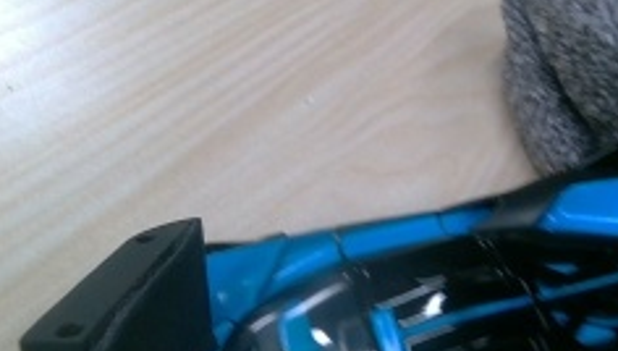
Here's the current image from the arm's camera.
Question: Work out how far the spot at pixel (433, 341) is from the camera's viewpoint. (in inches)
Answer: Approximately 3.9 in

Question: Work out how far the spot at pixel (323, 3) is from the camera's viewpoint. (in inches)
Answer: Approximately 8.4 in

Question: Work out how far the spot at pixel (255, 176) is from the camera's viewpoint. (in inches)
Answer: Approximately 6.4 in

Question: Work out how far the spot at pixel (574, 121) is from the camera's viewpoint. (in inches)
Answer: Approximately 6.3 in

Question: Work out how far the spot at pixel (365, 326) is from the camera's viewpoint. (in inches)
Answer: Approximately 4.1 in

